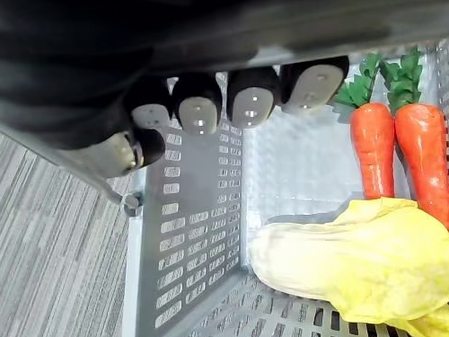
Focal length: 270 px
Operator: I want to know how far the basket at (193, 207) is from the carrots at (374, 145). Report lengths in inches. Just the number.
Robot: 7.9
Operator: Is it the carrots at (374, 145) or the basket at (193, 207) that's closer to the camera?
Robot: basket
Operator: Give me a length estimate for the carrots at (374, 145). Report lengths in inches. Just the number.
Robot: 4.0
